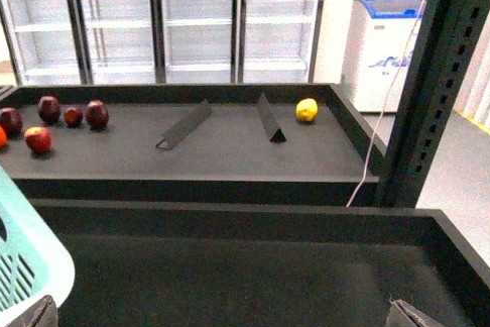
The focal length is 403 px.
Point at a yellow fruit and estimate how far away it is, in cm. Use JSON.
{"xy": [306, 110], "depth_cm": 130.0}
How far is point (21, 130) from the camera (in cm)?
131.3
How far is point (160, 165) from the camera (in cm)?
108.2
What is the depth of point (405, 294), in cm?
66.9
